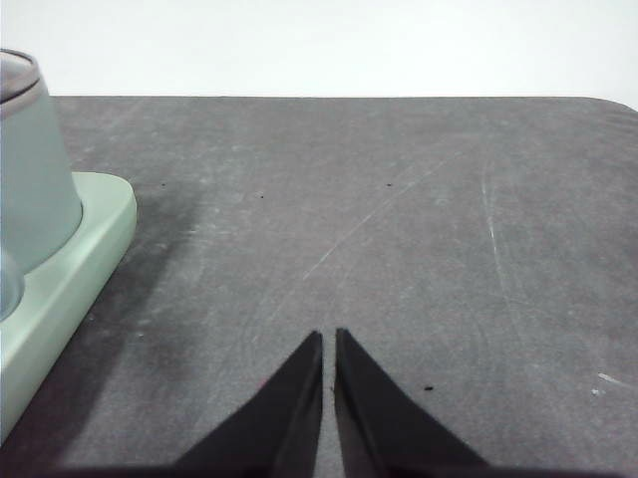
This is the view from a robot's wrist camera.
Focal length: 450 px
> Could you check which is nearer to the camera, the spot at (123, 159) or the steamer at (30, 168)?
the steamer at (30, 168)
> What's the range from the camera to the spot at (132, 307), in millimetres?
approximately 300 mm
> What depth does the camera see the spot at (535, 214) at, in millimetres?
approximately 401 mm
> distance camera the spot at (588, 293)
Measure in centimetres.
approximately 31.4 cm
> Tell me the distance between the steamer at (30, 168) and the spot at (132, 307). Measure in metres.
approximately 0.108 m
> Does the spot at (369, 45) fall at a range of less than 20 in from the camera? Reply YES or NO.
NO
